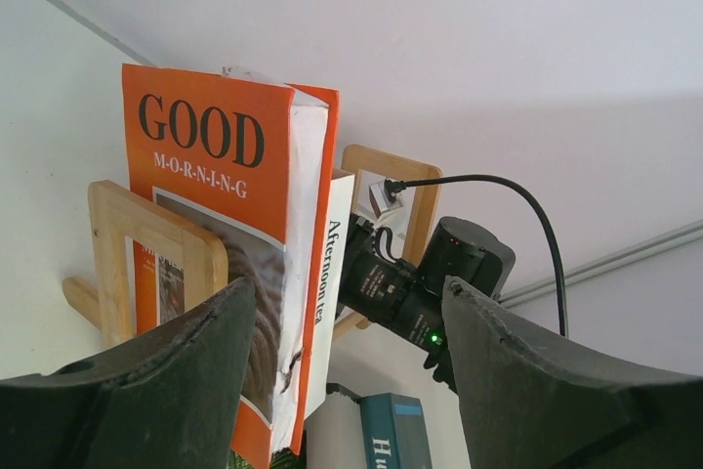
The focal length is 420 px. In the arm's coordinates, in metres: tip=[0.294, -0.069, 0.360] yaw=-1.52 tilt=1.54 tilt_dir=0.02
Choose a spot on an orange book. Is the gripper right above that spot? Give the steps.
Orange book: pixel (230, 131)
Where the gripper would land: (70, 440)
Offset right in the picture ≈ -0.035 m (measured in the arm's xy plane; from this camera angle, the point appears right of the landing spot)
Offset up in the picture ≈ 0.109 m
Picture right, in the arm's axes = (cos(yaw), sin(yaw)) = (cos(-1.52), sin(-1.52)) = (0.051, -0.999)
Picture up, in the arm's axes = (-sin(yaw), cos(yaw)) = (0.999, 0.051)
Move = offset right × picture right + offset up × picture up = -0.035 × (0.051, -0.999) + 0.109 × (0.999, 0.051) = (0.107, 0.041) m
Target = tip + move = (0.294, -0.069) + (0.107, 0.041) = (0.401, -0.028) m
Distance to move = √(0.107² + 0.041²) = 0.115 m
Lined up (within 0.02 m)? 0.115 ≥ 0.02, so no
